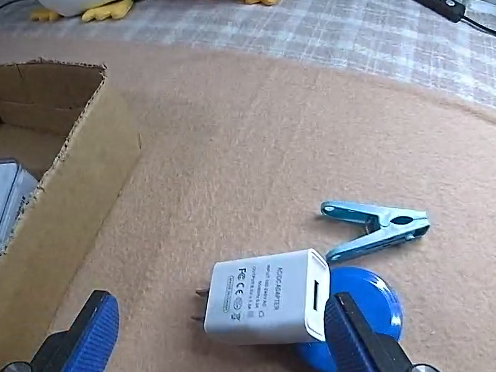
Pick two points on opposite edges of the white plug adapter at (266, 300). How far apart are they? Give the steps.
True span ≈ 3.6 cm
Opposite edges: (265, 255), (268, 344)
Apparent span = sqrt((268 - 265)^2 + (344 - 255)^2) = 89 px
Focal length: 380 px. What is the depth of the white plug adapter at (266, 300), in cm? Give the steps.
Depth = focal length * true span / apparent span = 380 * 3.6 / 89 = 15.4 cm
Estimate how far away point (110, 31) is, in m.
0.34
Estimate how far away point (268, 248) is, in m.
0.19
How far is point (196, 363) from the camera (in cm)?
16.6
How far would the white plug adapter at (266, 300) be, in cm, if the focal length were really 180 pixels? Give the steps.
Depth = focal length * true span / apparent span = 180 * 3.6 / 89 = 7.3 cm
